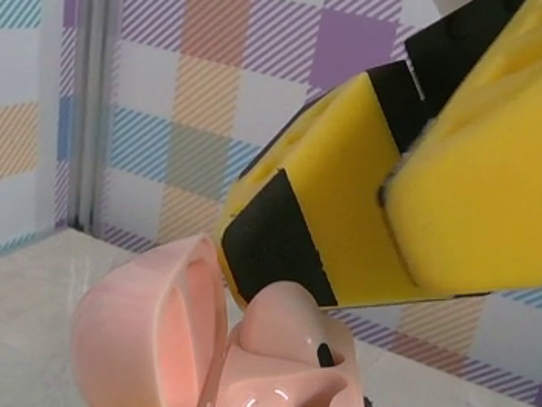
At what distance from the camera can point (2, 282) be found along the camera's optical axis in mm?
666

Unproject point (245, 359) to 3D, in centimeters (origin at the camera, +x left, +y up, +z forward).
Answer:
(0.4, -2.2, 8.6)

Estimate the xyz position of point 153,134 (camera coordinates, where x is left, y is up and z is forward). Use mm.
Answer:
(158, 92, 822)

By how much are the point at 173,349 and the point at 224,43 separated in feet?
2.324

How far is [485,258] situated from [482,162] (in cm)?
1.1

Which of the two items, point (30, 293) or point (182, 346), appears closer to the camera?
point (182, 346)

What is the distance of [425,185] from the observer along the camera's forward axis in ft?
0.231

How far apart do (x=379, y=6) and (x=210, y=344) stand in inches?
24.90

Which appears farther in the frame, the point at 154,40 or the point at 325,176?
the point at 154,40

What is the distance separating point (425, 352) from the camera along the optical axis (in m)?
0.734

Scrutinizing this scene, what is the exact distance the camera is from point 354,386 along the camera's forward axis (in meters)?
0.080

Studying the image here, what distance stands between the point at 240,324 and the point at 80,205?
82.1 cm

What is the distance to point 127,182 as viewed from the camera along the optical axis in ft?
2.822

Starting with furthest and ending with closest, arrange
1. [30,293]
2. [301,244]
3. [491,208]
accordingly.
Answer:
[30,293]
[301,244]
[491,208]

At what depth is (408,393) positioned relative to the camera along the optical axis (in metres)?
0.603

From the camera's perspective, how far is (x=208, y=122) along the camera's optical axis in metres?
0.783

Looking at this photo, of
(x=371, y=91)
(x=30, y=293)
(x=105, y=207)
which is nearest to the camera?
(x=371, y=91)

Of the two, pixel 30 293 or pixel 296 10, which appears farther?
pixel 296 10

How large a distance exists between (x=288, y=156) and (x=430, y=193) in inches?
2.15

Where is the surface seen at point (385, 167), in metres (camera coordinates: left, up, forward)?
(-0.026, 0.008, 0.135)

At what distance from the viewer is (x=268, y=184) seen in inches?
4.53

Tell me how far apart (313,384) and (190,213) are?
2.486 feet

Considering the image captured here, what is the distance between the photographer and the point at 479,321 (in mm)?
698
